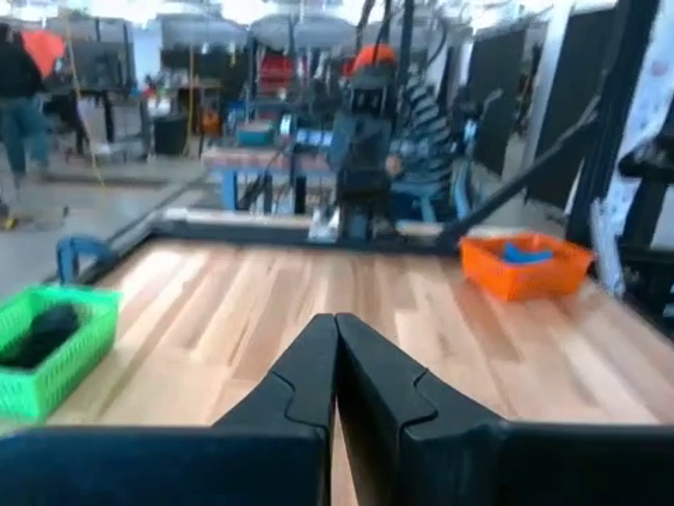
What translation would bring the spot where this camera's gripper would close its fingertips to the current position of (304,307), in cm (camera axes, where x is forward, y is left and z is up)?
(47.8, 4.4, -5.0)

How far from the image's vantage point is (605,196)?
2.433ft

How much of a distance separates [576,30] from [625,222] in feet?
4.962

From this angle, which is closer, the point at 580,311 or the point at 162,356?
the point at 162,356

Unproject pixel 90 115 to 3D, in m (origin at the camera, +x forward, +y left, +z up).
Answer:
(4.902, 2.789, 1.549)

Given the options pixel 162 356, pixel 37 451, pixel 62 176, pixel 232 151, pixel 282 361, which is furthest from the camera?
pixel 62 176

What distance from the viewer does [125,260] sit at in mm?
692

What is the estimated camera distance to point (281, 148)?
1.869m

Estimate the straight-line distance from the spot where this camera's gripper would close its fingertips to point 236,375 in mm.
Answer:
360

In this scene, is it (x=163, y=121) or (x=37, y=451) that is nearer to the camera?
(x=37, y=451)

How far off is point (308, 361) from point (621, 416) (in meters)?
0.453

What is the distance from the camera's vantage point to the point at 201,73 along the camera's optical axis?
498.7cm

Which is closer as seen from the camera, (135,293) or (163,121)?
(135,293)

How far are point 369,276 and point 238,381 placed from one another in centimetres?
31.3

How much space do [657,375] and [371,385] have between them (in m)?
0.539

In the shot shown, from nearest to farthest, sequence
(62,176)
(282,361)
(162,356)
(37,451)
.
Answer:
(37,451) < (282,361) < (162,356) < (62,176)

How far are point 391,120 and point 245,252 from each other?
0.321m

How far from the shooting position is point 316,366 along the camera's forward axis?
7.6cm

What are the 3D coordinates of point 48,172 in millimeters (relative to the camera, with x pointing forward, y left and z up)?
(4844, 3260, 913)

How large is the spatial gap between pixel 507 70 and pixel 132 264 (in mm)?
3938

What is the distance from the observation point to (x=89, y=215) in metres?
3.734

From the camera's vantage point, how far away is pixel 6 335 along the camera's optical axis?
422 millimetres

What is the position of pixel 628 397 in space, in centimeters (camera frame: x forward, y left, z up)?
(45.5, -27.6, -13.7)

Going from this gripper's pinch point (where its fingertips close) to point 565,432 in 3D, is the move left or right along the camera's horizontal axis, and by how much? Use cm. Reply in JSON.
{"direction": "right", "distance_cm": 1.8}

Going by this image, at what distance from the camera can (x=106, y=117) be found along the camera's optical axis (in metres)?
4.938

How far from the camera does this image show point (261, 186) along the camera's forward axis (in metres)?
2.930

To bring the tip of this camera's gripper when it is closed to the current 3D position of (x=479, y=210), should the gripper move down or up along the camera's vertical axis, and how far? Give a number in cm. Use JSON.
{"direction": "up", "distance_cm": 8.9}
